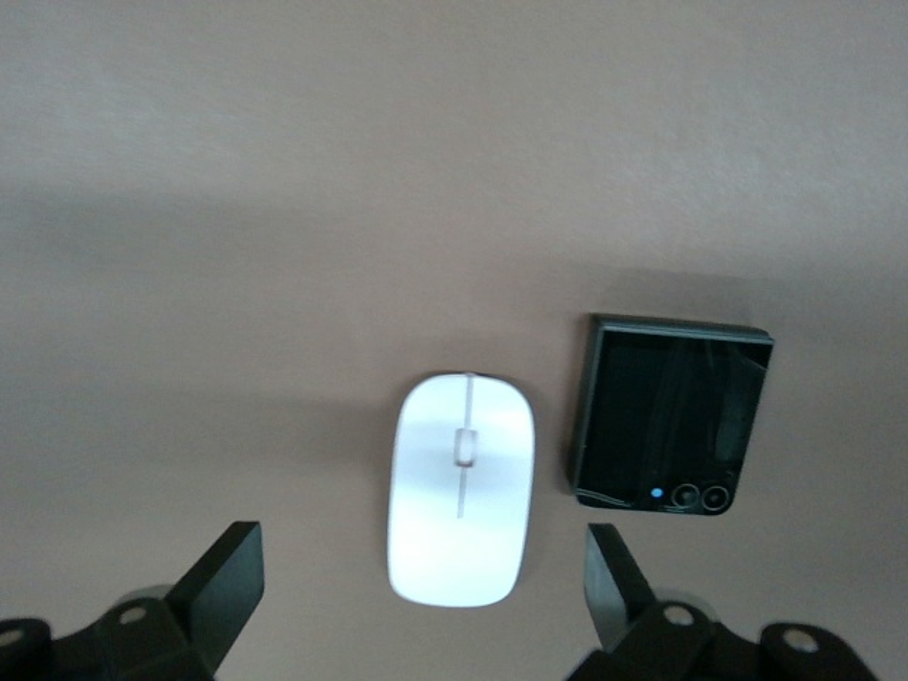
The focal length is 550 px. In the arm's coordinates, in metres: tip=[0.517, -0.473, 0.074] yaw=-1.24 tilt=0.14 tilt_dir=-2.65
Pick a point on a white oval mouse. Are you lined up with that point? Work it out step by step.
White oval mouse: pixel (461, 468)
Spot straight below the gripper: (429, 469)
Error right in the image ≈ 0.014 m
Error up in the image ≈ 0.001 m
Image right, in the arm's axes = (cos(yaw), sin(yaw)) = (cos(-1.24), sin(-1.24)) = (0.325, -0.946)
Image up, in the arm's axes = (-sin(yaw), cos(yaw)) = (0.946, 0.325)
Move = error right × image right + error up × image up = 0.014 × (0.325, -0.946) + 0.001 × (0.946, 0.325) = (0.005, -0.013) m
Goal = tip + move = (0.517, -0.473) + (0.005, -0.013) = (0.522, -0.486) m
Length of the move = √(0.005² + (-0.013)²) = 0.014 m
Lined up (within 0.02 m)? 0.014 < 0.02, so yes
